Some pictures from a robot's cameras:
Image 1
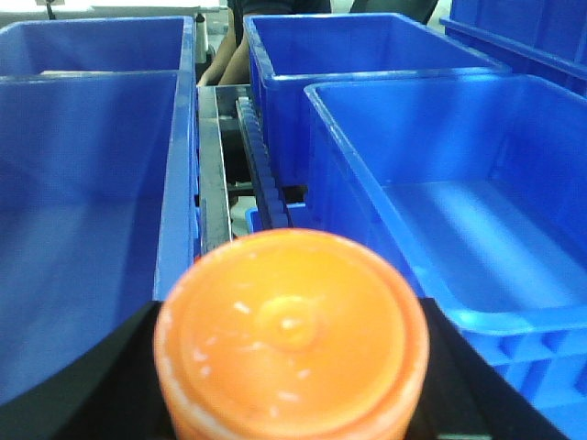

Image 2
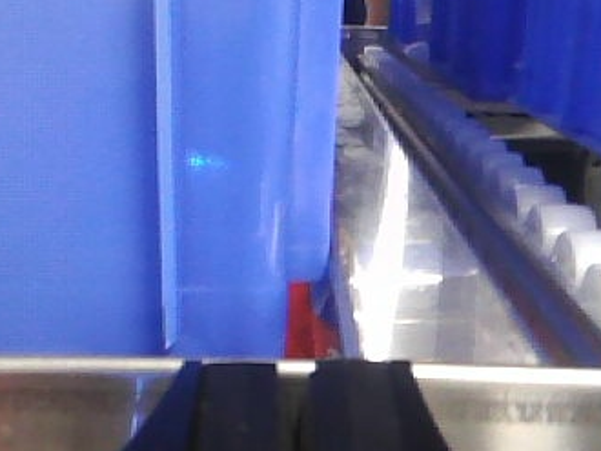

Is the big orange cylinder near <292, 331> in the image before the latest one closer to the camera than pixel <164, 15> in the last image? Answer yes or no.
yes
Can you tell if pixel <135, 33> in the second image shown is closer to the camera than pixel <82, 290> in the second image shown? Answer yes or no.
yes
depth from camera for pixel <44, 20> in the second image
184 mm
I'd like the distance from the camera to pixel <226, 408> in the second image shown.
103 mm
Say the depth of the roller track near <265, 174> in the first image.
677 mm
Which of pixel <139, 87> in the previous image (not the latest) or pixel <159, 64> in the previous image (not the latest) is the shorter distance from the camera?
pixel <139, 87> in the previous image (not the latest)
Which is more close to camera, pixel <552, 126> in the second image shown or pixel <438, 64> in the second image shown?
pixel <552, 126> in the second image shown
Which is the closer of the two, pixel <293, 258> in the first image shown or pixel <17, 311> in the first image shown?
pixel <293, 258> in the first image shown
